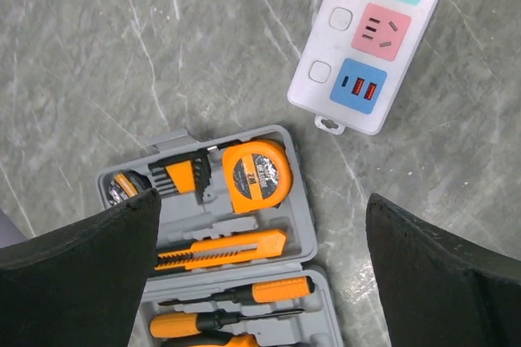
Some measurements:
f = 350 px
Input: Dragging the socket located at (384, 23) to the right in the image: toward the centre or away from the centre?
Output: away from the centre
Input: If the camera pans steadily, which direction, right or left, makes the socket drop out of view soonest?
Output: left
